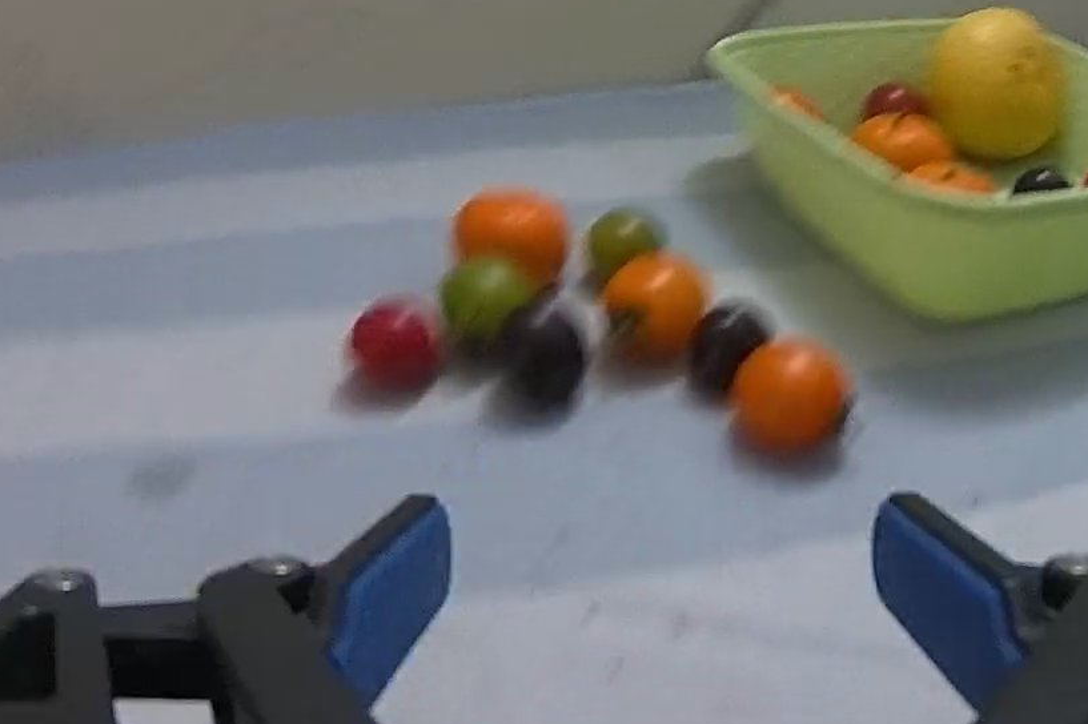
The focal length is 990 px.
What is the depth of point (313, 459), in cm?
25.2
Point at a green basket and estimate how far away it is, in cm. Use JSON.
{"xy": [952, 254], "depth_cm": 28.9}
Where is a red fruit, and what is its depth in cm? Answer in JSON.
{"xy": [397, 345], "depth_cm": 27.1}
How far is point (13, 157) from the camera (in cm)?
41.6
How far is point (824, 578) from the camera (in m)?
0.23
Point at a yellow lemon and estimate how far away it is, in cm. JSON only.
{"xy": [996, 87], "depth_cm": 38.2}
